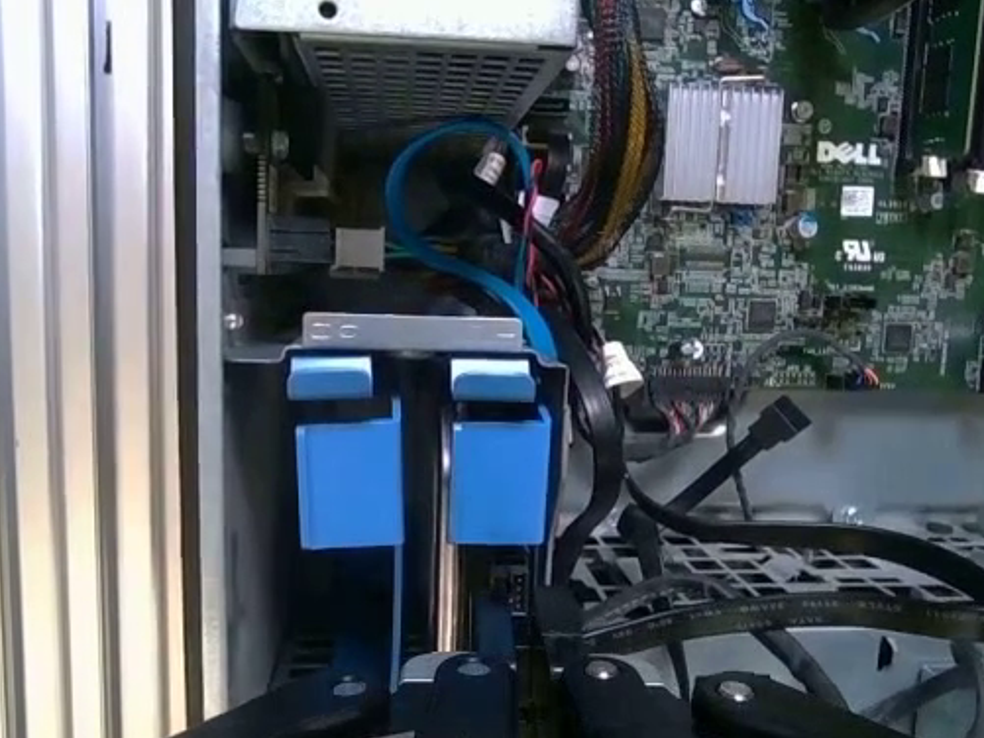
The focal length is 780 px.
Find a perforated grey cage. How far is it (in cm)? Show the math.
Location: (401, 10)
Edge pixels: (234, 14), (578, 14)
Size in the image = 578 - 234 = 344 px
Real size: about 6.2 cm
Distance = focal length * real size / size in the image = 780 * 6.2 / 344 = 14.1 cm
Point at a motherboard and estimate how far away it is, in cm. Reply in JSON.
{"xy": [908, 240], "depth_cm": 30.2}
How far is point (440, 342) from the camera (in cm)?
15.6
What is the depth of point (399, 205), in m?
0.214
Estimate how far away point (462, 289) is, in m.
0.210
